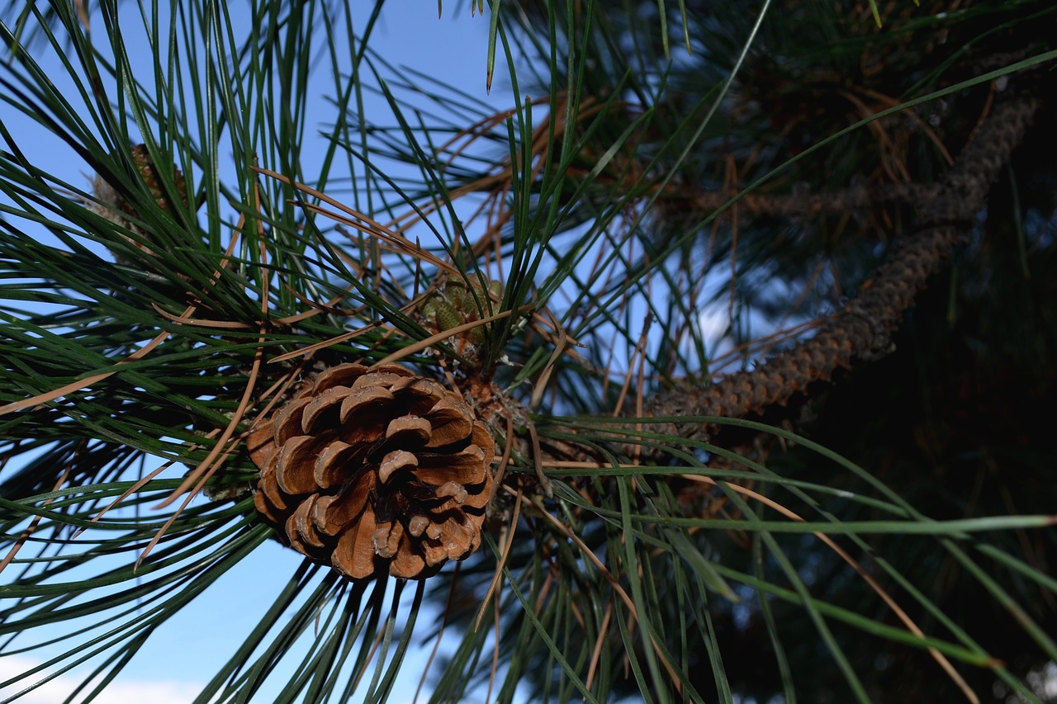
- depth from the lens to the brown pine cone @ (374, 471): 283 mm
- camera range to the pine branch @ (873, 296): 395 mm
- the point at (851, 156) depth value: 522 mm
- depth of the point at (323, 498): 272 mm
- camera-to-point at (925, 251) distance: 411 mm
